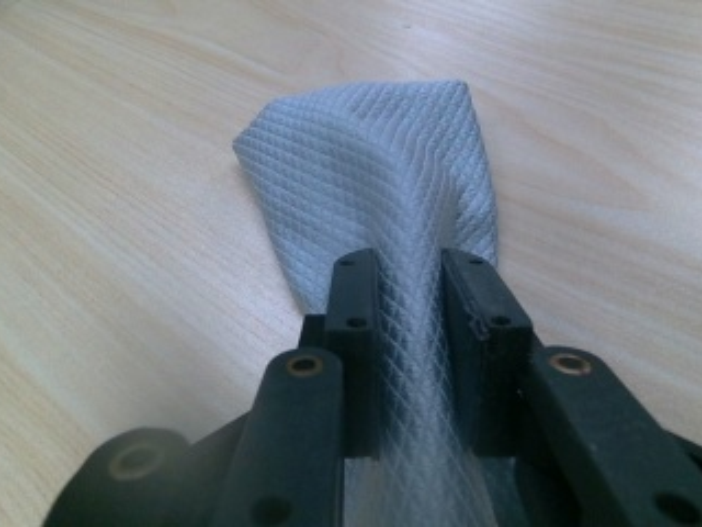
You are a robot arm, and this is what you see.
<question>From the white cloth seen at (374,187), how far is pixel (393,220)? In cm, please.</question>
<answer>Measured in 3D, the distance from the white cloth seen at (374,187) to pixel (393,220) is 0.9 cm.</answer>
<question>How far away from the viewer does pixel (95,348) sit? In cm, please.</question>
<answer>Measured from the camera, pixel (95,348) is 12.0 cm away.</answer>
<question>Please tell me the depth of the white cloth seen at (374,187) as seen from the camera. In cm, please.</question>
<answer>The camera is separated from the white cloth seen at (374,187) by 9.7 cm.</answer>
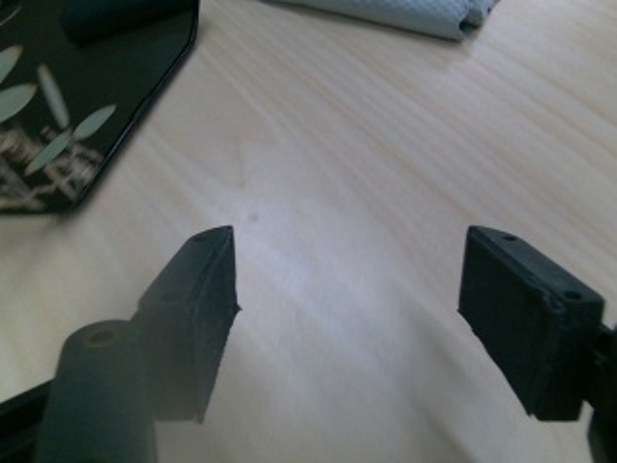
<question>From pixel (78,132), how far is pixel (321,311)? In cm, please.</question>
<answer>Measured in 3D, the distance from pixel (78,132) to pixel (321,311) is 10.1 cm.</answer>
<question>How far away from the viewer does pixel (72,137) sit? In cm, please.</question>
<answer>Measured from the camera, pixel (72,137) is 13.9 cm away.</answer>
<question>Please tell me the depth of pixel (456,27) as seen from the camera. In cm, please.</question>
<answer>The camera is separated from pixel (456,27) by 18.7 cm.</answer>
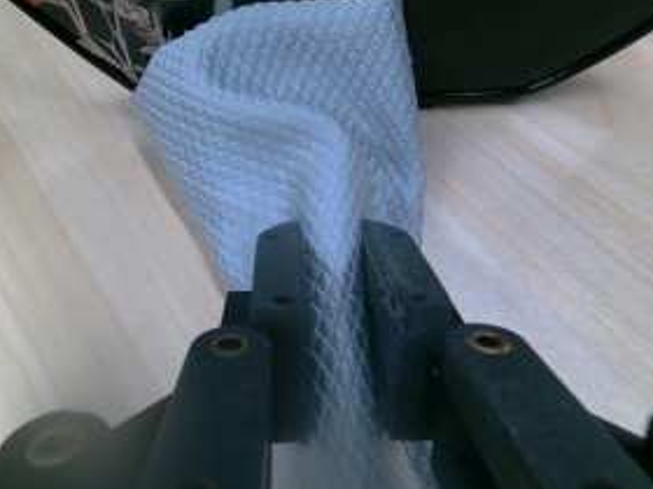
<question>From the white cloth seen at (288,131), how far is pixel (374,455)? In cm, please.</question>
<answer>Measured in 3D, the distance from the white cloth seen at (288,131) to pixel (374,455) is 6.0 cm.</answer>
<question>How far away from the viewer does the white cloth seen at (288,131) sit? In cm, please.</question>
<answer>Measured from the camera, the white cloth seen at (288,131) is 9.8 cm away.</answer>
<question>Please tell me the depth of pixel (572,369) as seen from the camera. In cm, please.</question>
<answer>The camera is separated from pixel (572,369) by 11.5 cm.</answer>
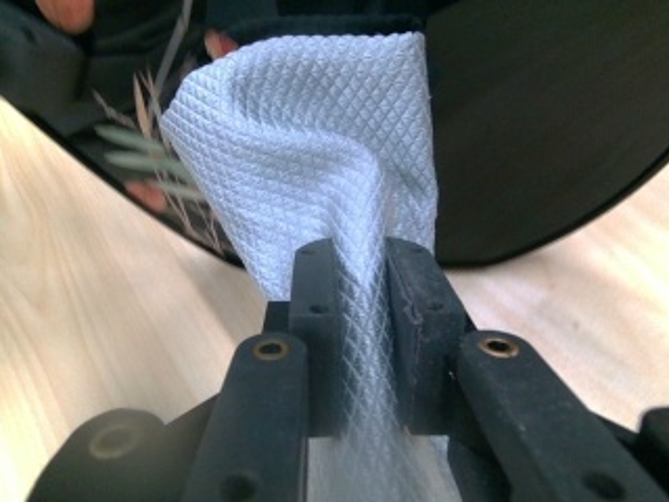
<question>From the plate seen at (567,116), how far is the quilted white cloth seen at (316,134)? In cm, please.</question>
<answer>Measured in 3D, the distance from the plate seen at (567,116) to the quilted white cloth seen at (316,134) is 6.8 cm.</answer>
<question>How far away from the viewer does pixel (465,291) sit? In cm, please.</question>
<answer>Measured from the camera, pixel (465,291) is 17.5 cm away.</answer>
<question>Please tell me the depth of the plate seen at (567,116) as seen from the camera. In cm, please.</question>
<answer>The camera is separated from the plate seen at (567,116) by 11.9 cm.</answer>
